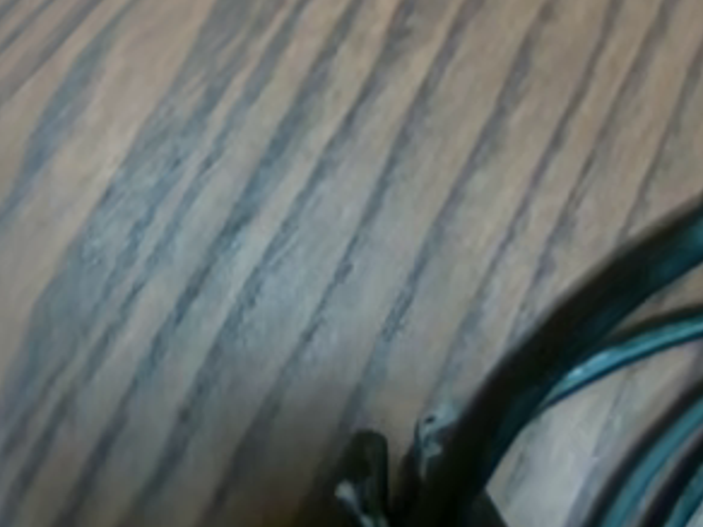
Pixel (475, 184) is how far from the camera?
a: 214 millimeters
b: 395 millimeters
c: 63 millimeters
d: 116 millimeters
Answer: d: 116 millimeters
Pixel (696, 446) is how far from the camera?
a: 109 millimeters
b: 65 millimeters
Answer: a: 109 millimeters
Pixel (148, 501) is how far from the camera?
a: 105 millimeters
b: 209 millimeters
Answer: a: 105 millimeters
Pixel (266, 364) is how far from the camera?
a: 110 millimeters
b: 19 millimeters
c: 61 millimeters
d: 34 millimeters
Answer: a: 110 millimeters
